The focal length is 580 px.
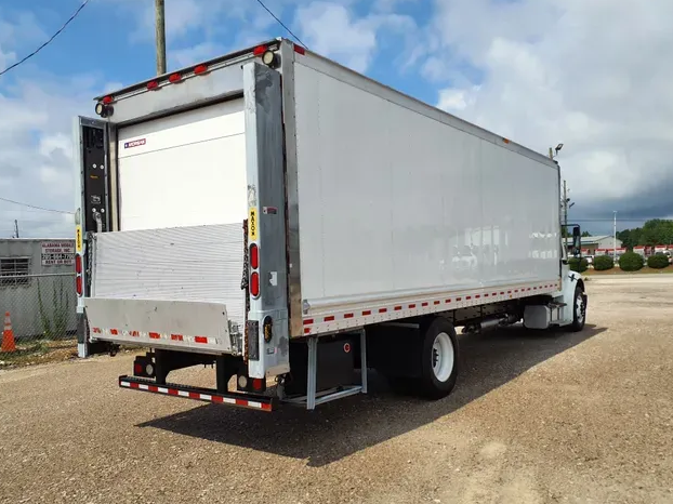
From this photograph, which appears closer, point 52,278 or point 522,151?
point 522,151

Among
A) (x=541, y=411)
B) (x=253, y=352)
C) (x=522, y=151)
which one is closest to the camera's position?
(x=253, y=352)

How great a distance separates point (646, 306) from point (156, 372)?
16.9 m

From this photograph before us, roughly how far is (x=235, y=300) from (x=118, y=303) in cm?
147

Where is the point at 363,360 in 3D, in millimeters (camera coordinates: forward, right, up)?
(5908, 269, -1102)

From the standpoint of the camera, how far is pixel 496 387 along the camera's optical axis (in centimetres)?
769

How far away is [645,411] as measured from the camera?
637 cm

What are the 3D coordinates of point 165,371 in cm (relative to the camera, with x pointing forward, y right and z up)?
(586, -172, -120)

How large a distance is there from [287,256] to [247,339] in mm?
750

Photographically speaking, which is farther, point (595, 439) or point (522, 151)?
point (522, 151)

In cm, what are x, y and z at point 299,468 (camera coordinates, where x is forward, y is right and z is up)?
(500, -32, -186)

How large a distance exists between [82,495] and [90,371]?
5.60m

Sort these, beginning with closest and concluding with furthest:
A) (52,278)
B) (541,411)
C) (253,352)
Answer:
(253,352)
(541,411)
(52,278)

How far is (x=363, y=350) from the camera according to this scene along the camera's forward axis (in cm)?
591

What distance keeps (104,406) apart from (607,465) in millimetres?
5689

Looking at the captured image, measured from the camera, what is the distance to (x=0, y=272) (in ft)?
42.1

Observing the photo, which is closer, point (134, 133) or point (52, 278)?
point (134, 133)

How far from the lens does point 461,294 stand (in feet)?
24.8

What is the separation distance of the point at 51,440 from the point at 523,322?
899 centimetres

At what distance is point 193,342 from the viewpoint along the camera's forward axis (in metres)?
5.13

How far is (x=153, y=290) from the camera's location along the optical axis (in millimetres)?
5514

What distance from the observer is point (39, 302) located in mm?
12922

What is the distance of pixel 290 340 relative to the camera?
5.15 m
